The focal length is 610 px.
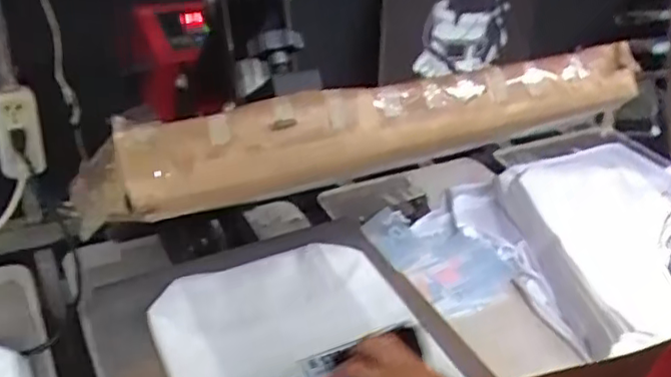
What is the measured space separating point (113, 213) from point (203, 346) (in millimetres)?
406

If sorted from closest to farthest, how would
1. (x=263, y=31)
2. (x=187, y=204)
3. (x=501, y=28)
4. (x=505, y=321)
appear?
(x=187, y=204) → (x=263, y=31) → (x=505, y=321) → (x=501, y=28)

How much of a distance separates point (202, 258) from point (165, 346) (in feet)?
0.546

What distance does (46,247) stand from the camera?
1006mm

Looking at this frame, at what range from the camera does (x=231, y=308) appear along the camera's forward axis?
0.748 m

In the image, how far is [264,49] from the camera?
608 mm

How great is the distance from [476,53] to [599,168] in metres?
0.364

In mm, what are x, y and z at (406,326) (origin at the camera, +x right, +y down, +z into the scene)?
(86, 167, 742)

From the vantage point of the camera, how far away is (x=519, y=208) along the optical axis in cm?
115.4

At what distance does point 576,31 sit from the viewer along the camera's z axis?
4.858 ft

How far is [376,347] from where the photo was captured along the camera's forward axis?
2.184 ft

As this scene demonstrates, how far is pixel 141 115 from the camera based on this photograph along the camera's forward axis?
32.5 cm

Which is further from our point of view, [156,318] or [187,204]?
[156,318]

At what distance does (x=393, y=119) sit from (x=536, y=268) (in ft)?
2.422

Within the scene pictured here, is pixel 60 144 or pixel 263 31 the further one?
pixel 60 144

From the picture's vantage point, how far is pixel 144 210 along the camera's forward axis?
0.321 meters

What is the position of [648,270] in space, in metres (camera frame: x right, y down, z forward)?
(0.597, 0.156, 1.167)

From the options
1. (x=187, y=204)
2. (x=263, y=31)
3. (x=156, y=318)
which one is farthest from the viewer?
(x=156, y=318)

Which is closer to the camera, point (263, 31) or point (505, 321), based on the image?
point (263, 31)

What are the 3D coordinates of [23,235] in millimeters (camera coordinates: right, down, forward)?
(-503, 75, 987)

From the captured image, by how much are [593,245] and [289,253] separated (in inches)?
25.67

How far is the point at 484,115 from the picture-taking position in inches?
16.69

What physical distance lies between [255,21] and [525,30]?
3.233 ft
